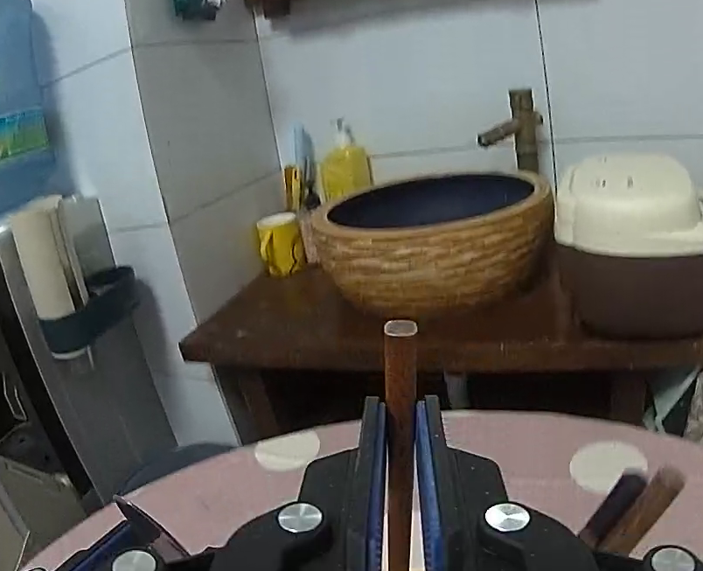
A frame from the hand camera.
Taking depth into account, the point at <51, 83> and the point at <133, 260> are 36.5 cm apart.
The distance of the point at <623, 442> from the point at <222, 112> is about 86.8 cm.
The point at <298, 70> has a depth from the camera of 107.0 cm.
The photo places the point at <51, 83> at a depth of 81.5 cm.
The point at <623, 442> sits 43.3 cm from the camera.
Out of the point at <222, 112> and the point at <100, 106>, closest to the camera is the point at <100, 106>.
